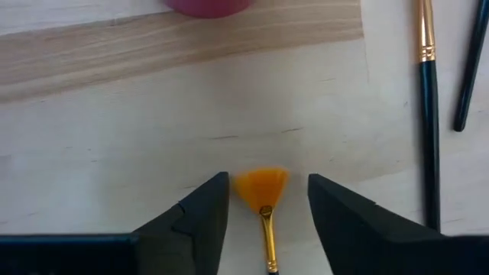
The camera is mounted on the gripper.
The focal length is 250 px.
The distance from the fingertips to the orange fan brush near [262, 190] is 2 cm.
